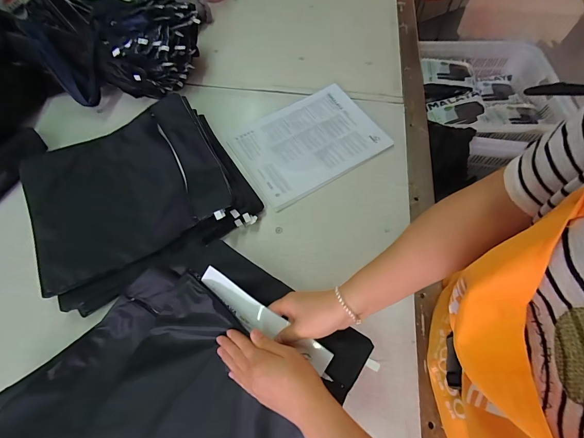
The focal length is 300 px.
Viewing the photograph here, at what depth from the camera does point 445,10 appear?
77.15 inches

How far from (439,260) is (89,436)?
0.482 metres

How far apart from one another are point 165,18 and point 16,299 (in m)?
0.605

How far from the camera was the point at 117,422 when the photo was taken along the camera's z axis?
38.7 cm

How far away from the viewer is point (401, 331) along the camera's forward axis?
47.0cm

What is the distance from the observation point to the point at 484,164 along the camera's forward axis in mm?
1288

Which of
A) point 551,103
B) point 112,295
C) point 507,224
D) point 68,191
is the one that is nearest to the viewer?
point 507,224

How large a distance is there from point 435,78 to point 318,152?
3.620ft

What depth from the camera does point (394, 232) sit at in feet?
1.757

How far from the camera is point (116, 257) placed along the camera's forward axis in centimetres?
50.3

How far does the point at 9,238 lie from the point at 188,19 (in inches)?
22.12

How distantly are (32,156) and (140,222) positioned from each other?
0.258 meters

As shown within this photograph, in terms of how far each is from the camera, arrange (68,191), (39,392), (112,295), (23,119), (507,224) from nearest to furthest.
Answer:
(507,224) → (39,392) → (112,295) → (68,191) → (23,119)

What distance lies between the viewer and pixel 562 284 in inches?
7.91

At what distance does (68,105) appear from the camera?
0.676m

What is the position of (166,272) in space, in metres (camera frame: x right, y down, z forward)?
(-0.188, 0.080, 0.449)

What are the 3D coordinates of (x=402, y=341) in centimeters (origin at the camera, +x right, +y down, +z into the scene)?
(17.2, 19.0, 46.4)

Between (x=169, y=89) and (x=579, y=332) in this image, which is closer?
(x=579, y=332)

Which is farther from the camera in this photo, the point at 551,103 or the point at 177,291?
the point at 551,103

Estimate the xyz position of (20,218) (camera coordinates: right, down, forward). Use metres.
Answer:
(-0.514, 0.000, 0.568)

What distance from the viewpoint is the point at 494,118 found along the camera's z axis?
130.4 centimetres

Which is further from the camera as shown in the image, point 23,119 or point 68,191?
point 23,119

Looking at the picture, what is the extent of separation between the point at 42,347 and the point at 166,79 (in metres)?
0.543
